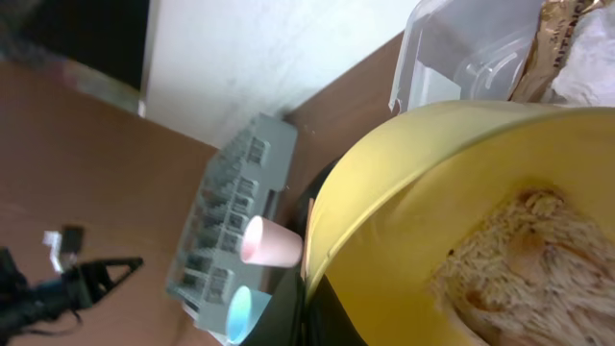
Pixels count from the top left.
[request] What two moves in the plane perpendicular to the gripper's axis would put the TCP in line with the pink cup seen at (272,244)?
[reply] 2.1 in left / 9.2 in down
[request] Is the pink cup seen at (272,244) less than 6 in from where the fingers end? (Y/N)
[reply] N
